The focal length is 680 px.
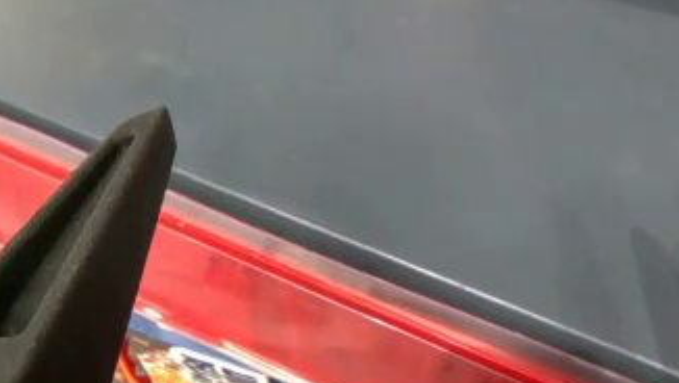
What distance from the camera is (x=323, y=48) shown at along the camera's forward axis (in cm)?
26.1

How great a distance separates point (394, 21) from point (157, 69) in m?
0.093

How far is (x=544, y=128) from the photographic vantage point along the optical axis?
230 mm

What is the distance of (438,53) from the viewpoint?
10.09 inches

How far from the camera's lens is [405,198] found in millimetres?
214

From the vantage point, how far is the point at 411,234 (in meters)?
0.205

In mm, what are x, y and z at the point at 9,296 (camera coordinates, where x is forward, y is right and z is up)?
(88, -41, -13)

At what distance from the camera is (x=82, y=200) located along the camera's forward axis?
4.09 inches

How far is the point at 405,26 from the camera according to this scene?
26.7cm

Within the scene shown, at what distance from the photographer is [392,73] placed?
0.250 metres

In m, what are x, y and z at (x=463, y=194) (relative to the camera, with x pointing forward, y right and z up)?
(0.214, 0.040, -0.001)

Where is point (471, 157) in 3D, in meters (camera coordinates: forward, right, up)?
(0.224, 0.044, 0.011)

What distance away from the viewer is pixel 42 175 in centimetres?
23.8
